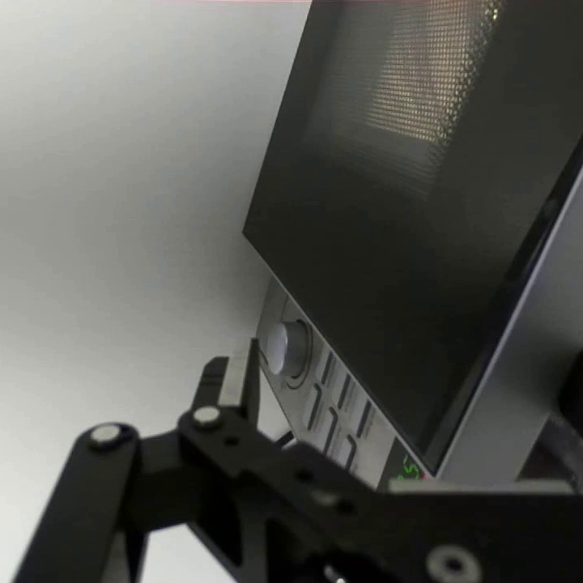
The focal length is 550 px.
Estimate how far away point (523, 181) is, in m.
0.14
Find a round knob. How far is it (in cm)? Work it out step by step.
Location: (286, 346)
Edges: (285, 321), (285, 376)
Size in the image = 376 − 321 = 55 px
Actual size ≈ 3.0 cm
Distance from the camera = focal length × actual size / size in the image = 550 × 3.0 / 55 = 30.0 cm
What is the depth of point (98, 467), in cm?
9.9
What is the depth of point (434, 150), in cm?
18.6
